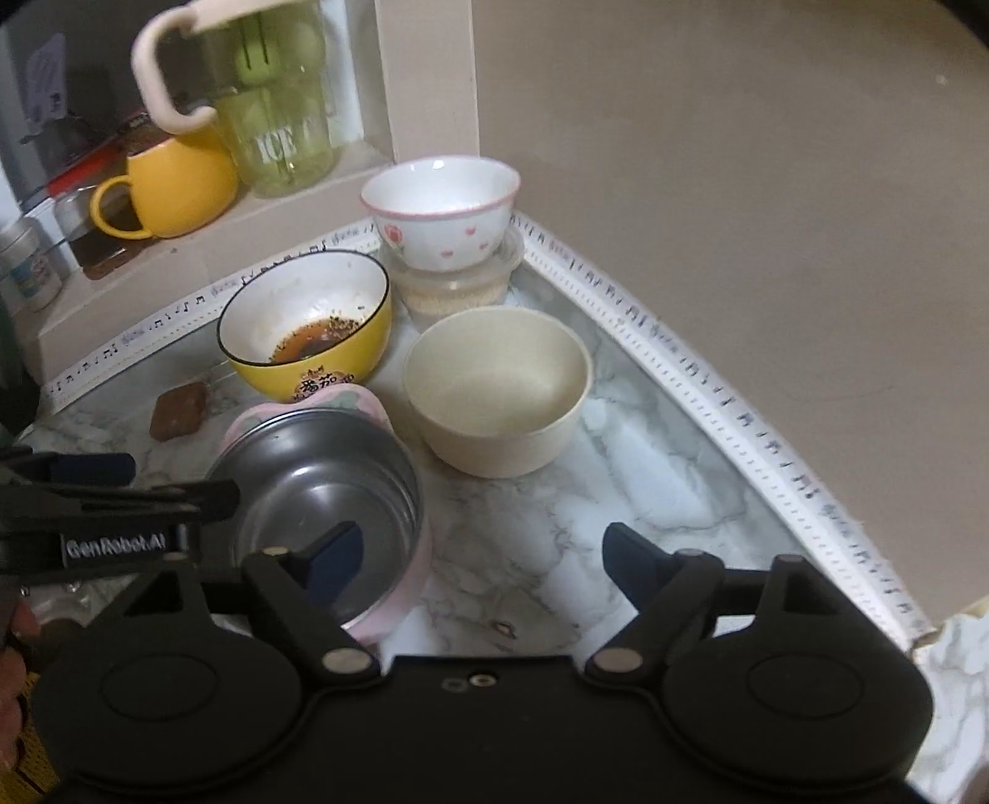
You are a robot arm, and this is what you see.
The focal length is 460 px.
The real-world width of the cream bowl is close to 11.2 centimeters.
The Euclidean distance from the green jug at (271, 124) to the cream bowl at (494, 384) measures 26.9 centimeters.
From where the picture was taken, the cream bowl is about 33.8 centimeters away.
